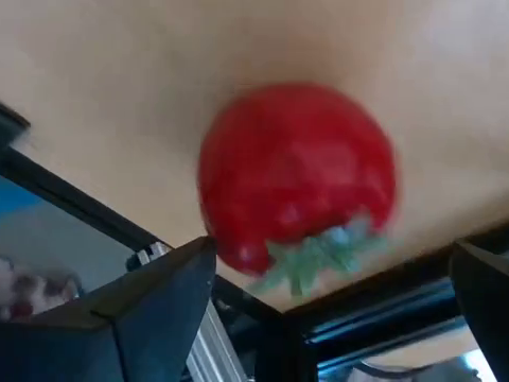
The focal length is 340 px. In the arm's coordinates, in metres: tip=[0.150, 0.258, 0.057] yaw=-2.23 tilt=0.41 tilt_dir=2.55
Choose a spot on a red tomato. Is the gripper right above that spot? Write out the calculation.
Red tomato: at (296, 163)
Where the gripper would land: (336, 247)
Gap right in the image ≈ -0.013 m
Gap up in the image ≈ 0.024 m
Image right, in the arm's axes = (cos(yaw), sin(yaw)) = (cos(-2.23), sin(-2.23)) = (-0.612, -0.790)
Image up, in the arm's axes = (-sin(yaw), cos(yaw)) = (0.790, -0.612)
Move = gap right × image right + gap up × image up = -0.013 × (-0.612, -0.790) + 0.024 × (0.790, -0.612) = (0.027, -0.004) m
Target = tip + move = (0.150, 0.258) + (0.027, -0.004) = (0.177, 0.254) m
Distance to move = √(0.027² + (-0.004)²) = 0.027 m
Lined up (within 0.02 m)? 0.027 ≥ 0.02, so no
